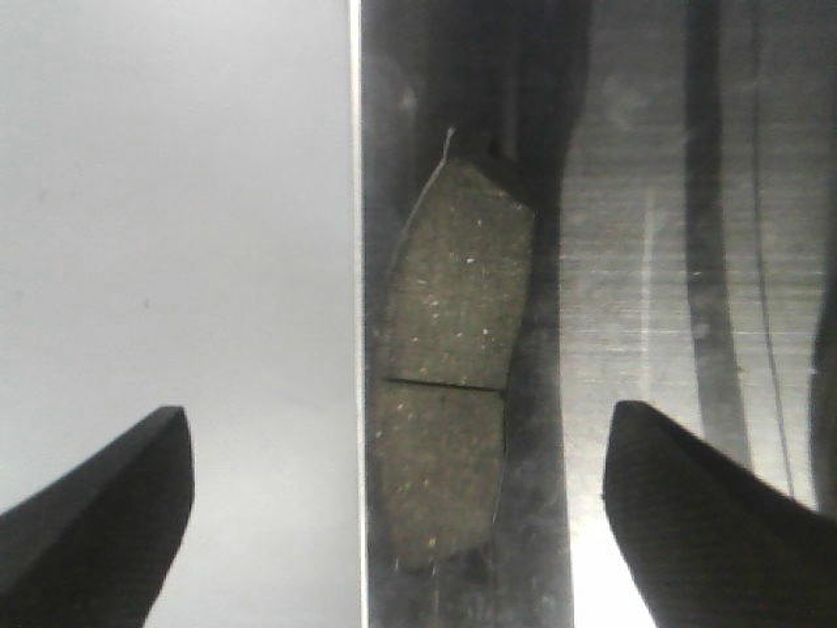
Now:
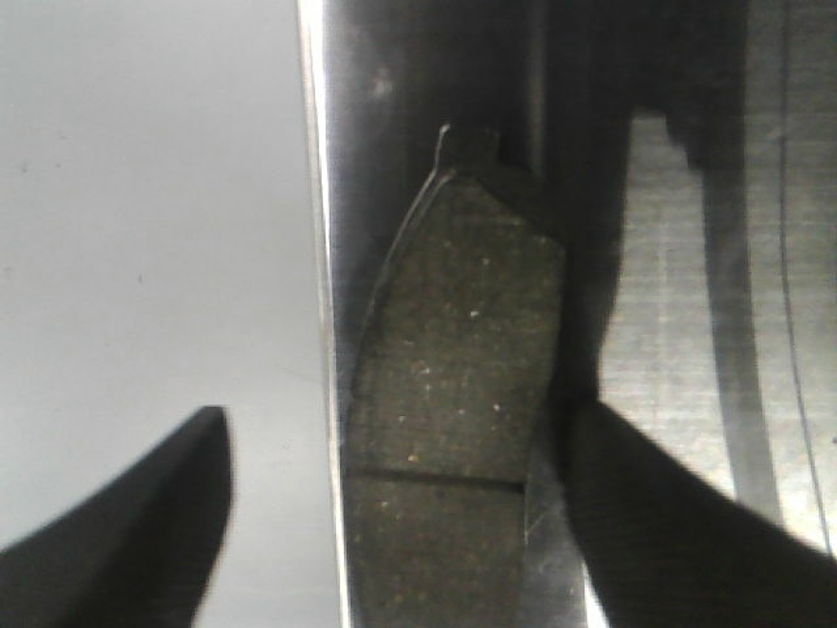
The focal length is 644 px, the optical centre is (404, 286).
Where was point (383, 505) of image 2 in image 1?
[399, 407]
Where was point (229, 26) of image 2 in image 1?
[243, 70]
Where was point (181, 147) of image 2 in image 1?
[193, 179]
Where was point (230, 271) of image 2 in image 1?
[234, 298]
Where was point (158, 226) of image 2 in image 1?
[168, 254]
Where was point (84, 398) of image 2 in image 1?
[86, 419]
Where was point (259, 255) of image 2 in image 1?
[263, 283]
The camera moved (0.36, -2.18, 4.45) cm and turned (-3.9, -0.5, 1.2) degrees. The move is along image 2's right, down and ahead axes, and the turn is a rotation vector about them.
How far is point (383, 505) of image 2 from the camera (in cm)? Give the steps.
Match in image 1: (399, 407)
Lens distortion: small
Corrected for the turn = (399, 407) rotated by (3.9, 0.5, -1.2) degrees = (407, 362)
Parallax in y = 362 - 505 = -143 px
Pixels from centre = 362 - 286 = 76 px
Depth = (focal length * move down - pixels from centre * move ahead) / parallax = (644 * (-2.18) - 76 * 4.45) / (-143) = (-1403.92 - 338.2) / (-143) = -1742.12 / (-143) = 12.2 cm
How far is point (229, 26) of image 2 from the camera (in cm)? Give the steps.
Match in image 1: (243, 70)
Lens distortion: small
Corrected for the turn = (243, 70) rotated by (3.9, 0.5, -1.2) degrees = (240, 24)
Parallax in x = 240 - 229 = 11 px
Pixels from centre = 240 - 404 = -164 px
Depth = (focal length * move right - pixels from centre * move ahead) / parallax = (644 * 0.36 - (-164) * 4.45) / 11 = (231.84 - (-729.8)) / 11 = 961.64 / 11 = 87.4 cm
